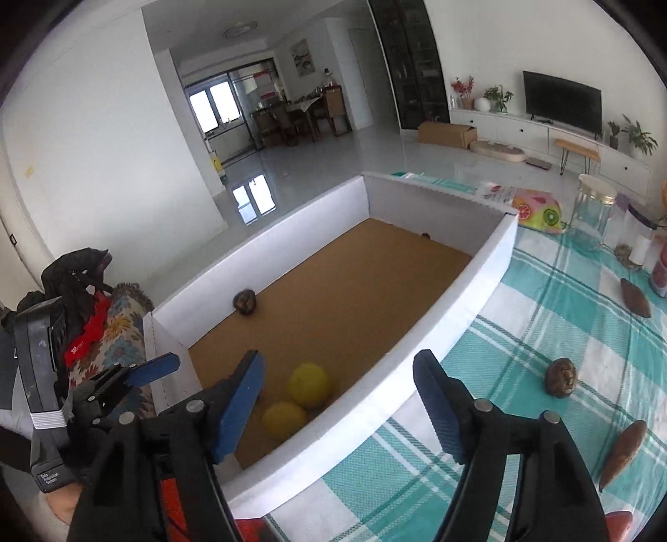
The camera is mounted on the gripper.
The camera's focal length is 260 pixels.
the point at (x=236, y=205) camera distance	93.4 in
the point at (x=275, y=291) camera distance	16.6 in
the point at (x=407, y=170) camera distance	79.5 in
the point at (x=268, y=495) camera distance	6.2 in
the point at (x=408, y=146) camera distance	99.2 in
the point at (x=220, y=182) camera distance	113.0 in
